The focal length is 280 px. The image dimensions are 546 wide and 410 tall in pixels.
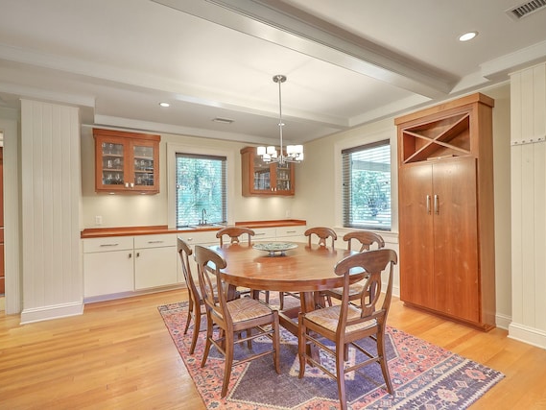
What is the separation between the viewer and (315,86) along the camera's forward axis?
3.17 m

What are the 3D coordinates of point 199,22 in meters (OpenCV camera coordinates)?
(-0.52, -1.29, 1.99)

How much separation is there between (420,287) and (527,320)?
0.90 metres

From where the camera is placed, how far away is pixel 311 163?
5.28m

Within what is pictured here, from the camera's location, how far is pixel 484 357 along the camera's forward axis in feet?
7.65

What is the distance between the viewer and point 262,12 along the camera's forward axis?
71.0 inches

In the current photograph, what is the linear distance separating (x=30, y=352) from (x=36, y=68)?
2.43 meters

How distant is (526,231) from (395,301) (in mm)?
1664

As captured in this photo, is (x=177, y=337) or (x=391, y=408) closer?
(x=391, y=408)

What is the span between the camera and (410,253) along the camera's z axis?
335cm

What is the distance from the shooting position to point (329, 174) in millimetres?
4848

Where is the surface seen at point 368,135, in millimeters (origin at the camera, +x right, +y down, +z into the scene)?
(1396, -1008, 4165)

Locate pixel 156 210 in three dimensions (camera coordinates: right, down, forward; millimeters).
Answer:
(-1842, 91, 4453)

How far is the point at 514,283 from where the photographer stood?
2.66 metres

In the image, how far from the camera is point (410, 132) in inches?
134

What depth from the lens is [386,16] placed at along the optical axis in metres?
1.98

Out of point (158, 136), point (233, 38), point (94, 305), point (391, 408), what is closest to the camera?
point (391, 408)

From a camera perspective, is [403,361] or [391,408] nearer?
[391,408]

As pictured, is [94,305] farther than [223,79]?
Yes

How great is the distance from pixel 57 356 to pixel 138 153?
2.70 m

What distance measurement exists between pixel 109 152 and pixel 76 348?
8.24 ft

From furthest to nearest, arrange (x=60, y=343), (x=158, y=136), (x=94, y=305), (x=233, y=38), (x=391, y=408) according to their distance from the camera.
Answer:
(x=158, y=136), (x=94, y=305), (x=60, y=343), (x=233, y=38), (x=391, y=408)

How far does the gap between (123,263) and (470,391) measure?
150 inches
